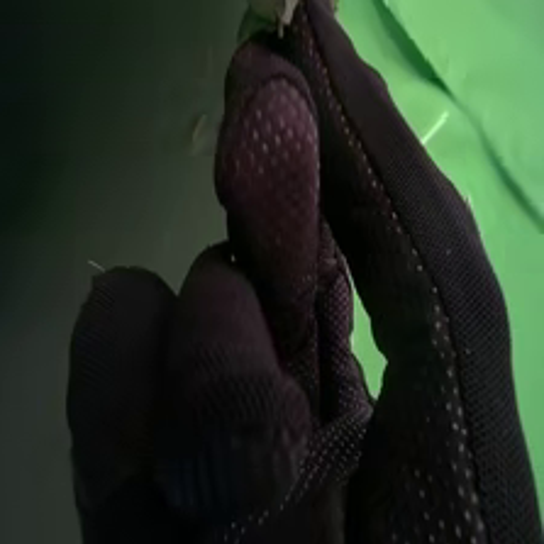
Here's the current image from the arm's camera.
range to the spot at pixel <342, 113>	69 millimeters
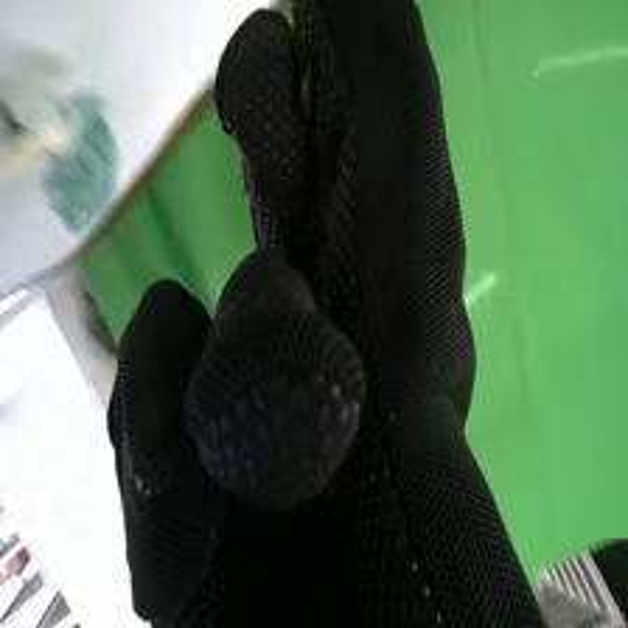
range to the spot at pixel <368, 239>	68 millimeters
